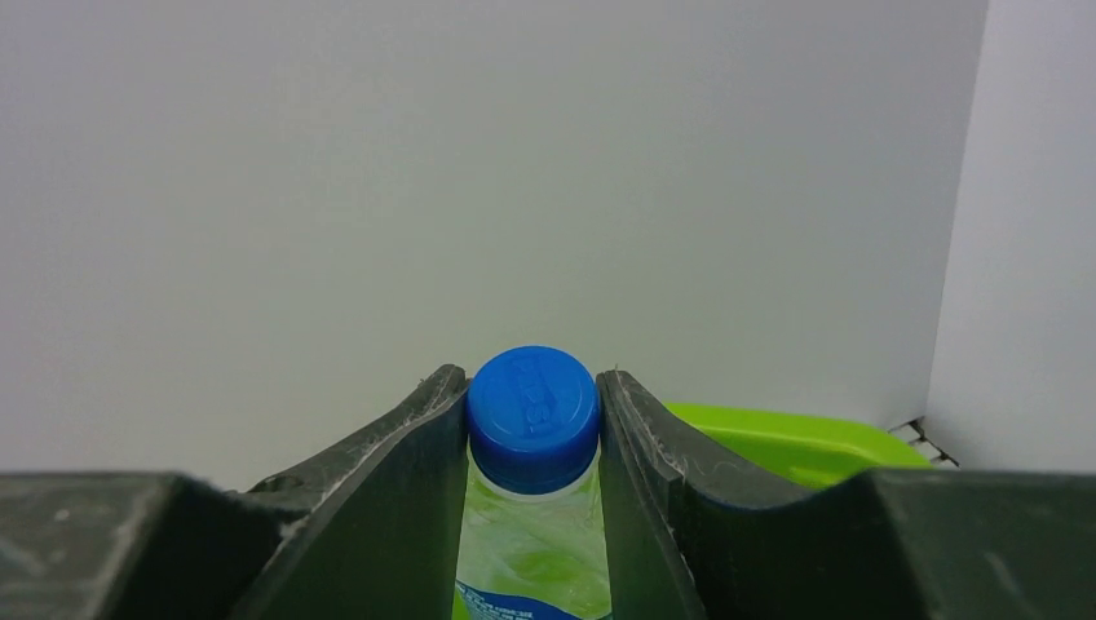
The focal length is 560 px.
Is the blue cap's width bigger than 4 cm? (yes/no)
no

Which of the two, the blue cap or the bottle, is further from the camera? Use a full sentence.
Of the blue cap and the bottle, the camera is farther from the bottle.

